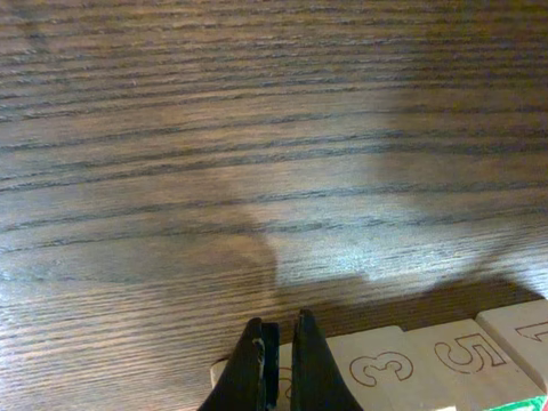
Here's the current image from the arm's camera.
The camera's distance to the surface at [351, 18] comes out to 8 cm.
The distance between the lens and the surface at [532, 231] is 12 cm.
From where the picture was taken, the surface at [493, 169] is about 10 cm away.
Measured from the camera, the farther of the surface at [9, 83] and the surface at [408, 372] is the surface at [408, 372].
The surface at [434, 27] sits 8 cm from the camera.
